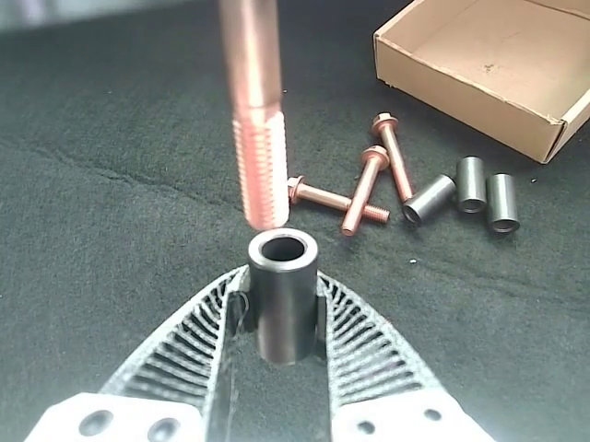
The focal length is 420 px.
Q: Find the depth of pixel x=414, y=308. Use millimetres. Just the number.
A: 252
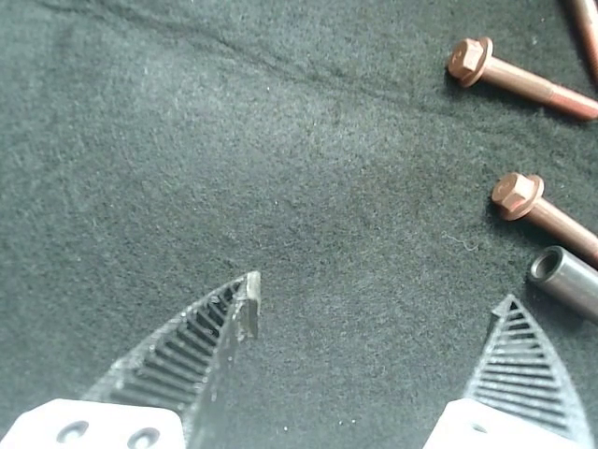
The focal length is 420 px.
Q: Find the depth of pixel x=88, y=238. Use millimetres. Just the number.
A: 137
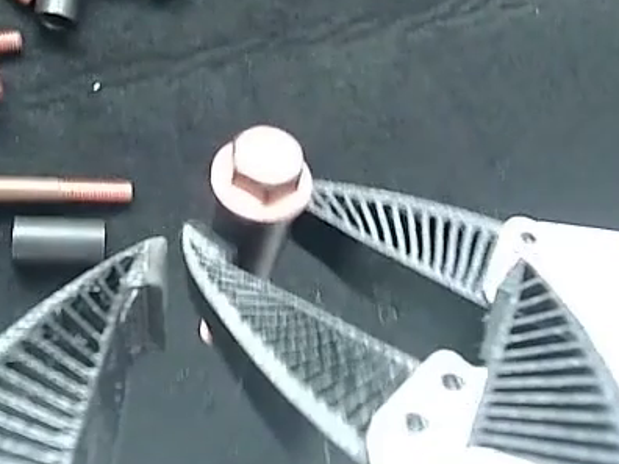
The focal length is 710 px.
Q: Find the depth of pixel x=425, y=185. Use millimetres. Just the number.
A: 358
